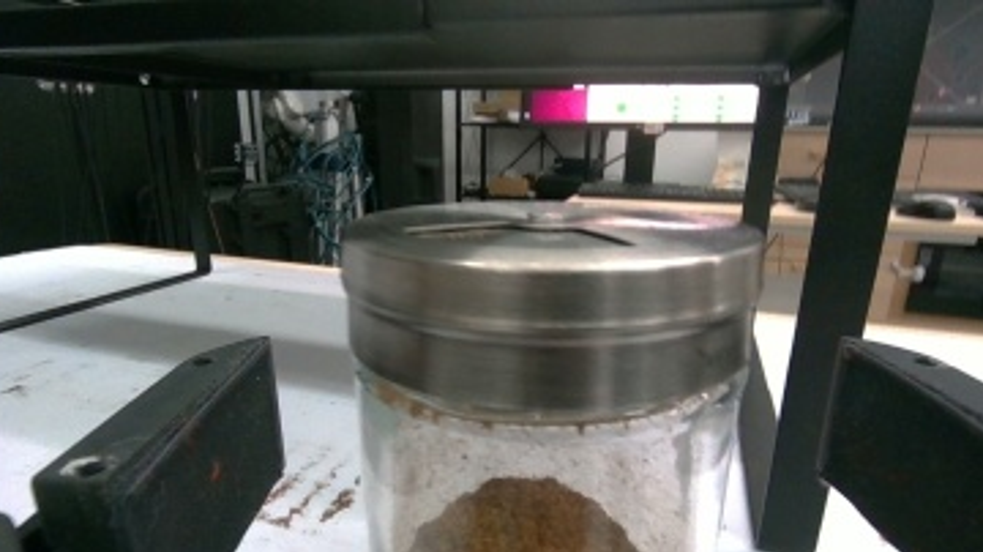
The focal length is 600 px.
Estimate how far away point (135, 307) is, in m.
0.39
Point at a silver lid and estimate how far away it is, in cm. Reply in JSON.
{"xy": [536, 307], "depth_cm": 5.4}
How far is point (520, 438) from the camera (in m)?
0.06
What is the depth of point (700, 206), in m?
1.22
